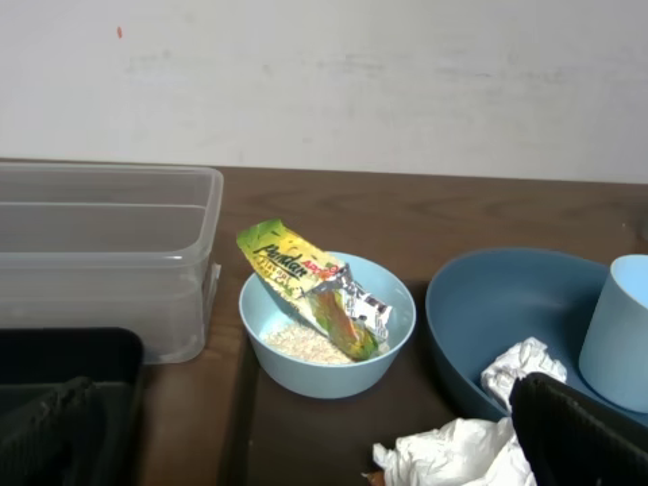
How far across, left or right, is the small pale-blue bowl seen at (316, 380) from the jaws?
0.007 meters to the right
What distance along the pointing axis separates the jaws from the small pale-blue bowl?
around 0.129 meters
